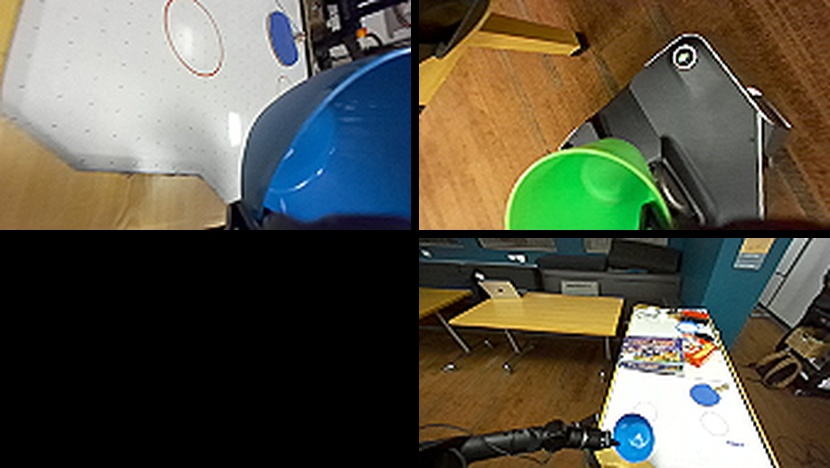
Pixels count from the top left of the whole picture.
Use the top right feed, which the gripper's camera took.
Less than 3 inches between the lens and pixel <621, 152>?
Answer:
nope
Depth reading at the green bowl seen at <584, 189> in inches?
Answer:
7.2
Roughly how far is pixel <599, 179> from the green bowl seen at <584, 189> in the actual scene in inches?
Answer:
0.6
